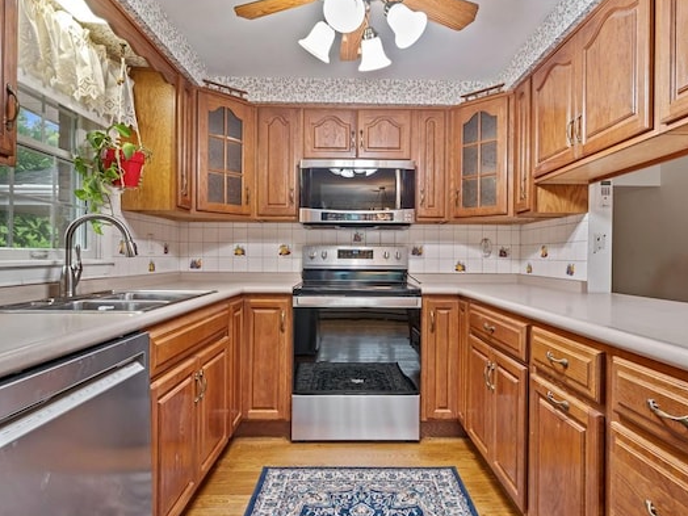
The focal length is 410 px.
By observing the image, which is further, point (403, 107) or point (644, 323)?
point (403, 107)

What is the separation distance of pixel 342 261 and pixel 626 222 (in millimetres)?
3203

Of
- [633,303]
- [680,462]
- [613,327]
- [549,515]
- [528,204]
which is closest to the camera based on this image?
[680,462]

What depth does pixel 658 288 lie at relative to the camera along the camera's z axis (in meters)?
3.70

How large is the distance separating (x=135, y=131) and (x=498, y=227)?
2.30 metres

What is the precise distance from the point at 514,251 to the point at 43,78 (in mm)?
2721

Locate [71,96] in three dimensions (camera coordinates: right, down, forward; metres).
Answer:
(-1.19, -0.71, 1.83)

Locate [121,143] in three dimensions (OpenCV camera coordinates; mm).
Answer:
(-1054, -542, 1977)

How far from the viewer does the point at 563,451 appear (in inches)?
47.4

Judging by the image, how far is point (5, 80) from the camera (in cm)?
104

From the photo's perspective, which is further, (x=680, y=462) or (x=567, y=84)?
(x=567, y=84)

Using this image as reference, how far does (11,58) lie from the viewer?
3.47 feet

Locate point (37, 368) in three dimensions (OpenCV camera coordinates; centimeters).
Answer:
(-61, 22, 83)

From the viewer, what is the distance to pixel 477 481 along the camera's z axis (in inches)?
73.3

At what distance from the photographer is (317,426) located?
2.26 metres

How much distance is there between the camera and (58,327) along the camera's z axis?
1.00 m

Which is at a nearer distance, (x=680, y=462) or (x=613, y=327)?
(x=680, y=462)

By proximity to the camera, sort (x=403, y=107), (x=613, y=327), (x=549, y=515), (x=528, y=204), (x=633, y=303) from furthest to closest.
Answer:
1. (x=403, y=107)
2. (x=528, y=204)
3. (x=633, y=303)
4. (x=549, y=515)
5. (x=613, y=327)

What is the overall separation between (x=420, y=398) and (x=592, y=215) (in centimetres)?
133

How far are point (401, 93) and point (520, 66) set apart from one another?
78cm

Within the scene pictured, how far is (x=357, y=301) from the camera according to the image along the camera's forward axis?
2259mm

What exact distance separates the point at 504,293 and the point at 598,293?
0.45 meters

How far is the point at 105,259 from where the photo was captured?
6.77 ft
